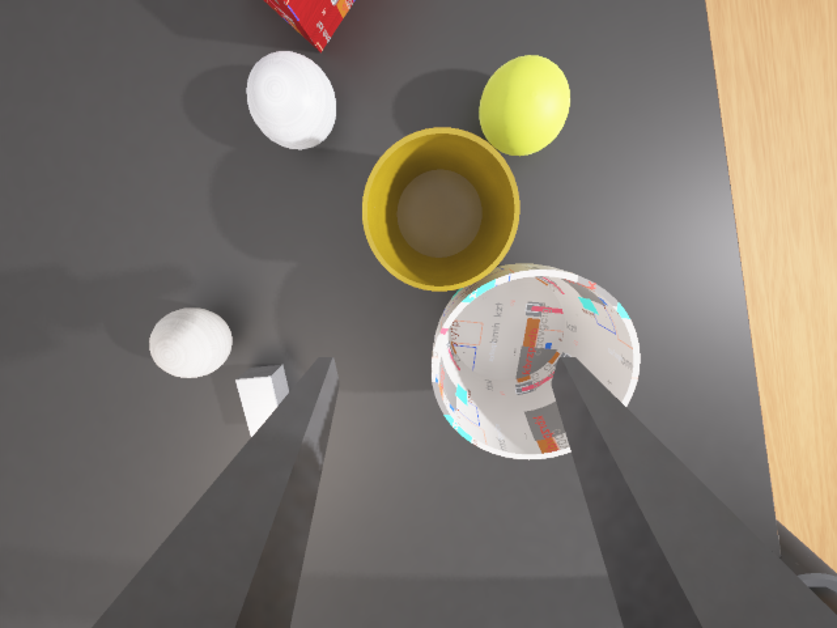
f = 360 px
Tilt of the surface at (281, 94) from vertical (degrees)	80
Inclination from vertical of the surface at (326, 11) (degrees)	0
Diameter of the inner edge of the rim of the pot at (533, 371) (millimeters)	116
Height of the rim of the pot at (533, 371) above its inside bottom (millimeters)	85
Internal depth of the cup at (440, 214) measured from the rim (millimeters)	87
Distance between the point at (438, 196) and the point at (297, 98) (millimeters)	113
